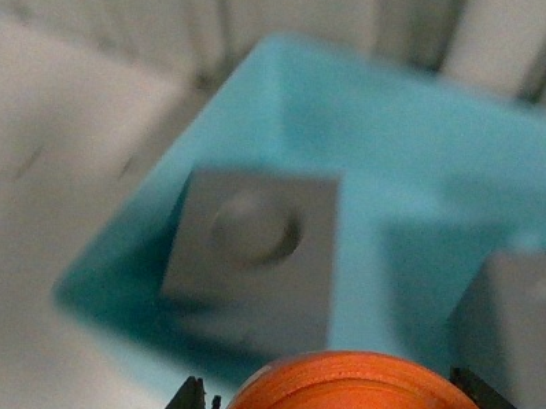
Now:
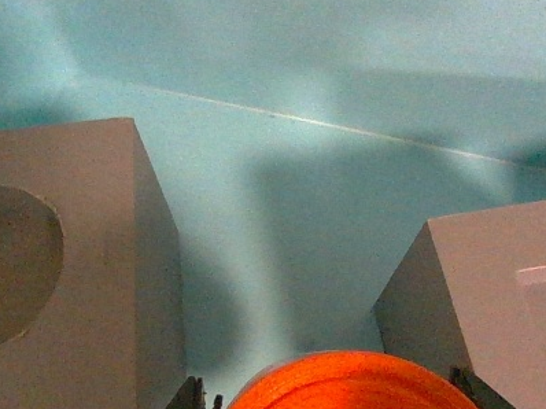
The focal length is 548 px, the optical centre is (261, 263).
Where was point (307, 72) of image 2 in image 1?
[424, 176]
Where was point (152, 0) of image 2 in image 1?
[337, 123]
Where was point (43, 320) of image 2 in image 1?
[280, 267]
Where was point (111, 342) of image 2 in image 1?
[314, 282]
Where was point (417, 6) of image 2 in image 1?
[497, 144]
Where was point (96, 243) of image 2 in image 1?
[309, 237]
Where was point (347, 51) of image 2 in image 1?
[452, 166]
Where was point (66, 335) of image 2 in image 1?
[291, 275]
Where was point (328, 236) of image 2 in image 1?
[424, 279]
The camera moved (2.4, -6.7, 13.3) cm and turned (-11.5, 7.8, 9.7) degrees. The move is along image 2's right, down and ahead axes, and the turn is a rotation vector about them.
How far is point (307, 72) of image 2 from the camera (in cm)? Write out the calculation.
Same point in image 1: (424, 176)
Lens distortion: small
Without the rotation = (424, 176) rotated by (11.5, -7.8, -9.7) degrees = (326, 41)
Shift in y = 41 - 72 = -31 px
Pixels from centre = 41 - 263 = -222 px
Depth = (focal length × move down - pixels from centre × move ahead) / shift = (548 × (-6.7) - (-222) × 13.3) / (-31) = (-3671.6 - (-2952.6)) / (-31) = -719 / (-31) = 23.2 cm
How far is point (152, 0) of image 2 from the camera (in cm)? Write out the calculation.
Same point in image 1: (337, 123)
Lens distortion: small
Without the rotation = (337, 123) rotated by (11.5, -7.8, -9.7) degrees = (229, -6)
Shift in x = 229 - 152 = 77 px
Pixels from centre = 229 - 261 = -32 px
Depth = (focal length × move right - pixels from centre × move ahead) / shift = (548 × 2.4 - (-32) × 13.3) / 77 = (1315.2 - (-425.6)) / 77 = 1740.8 / 77 = 22.6 cm
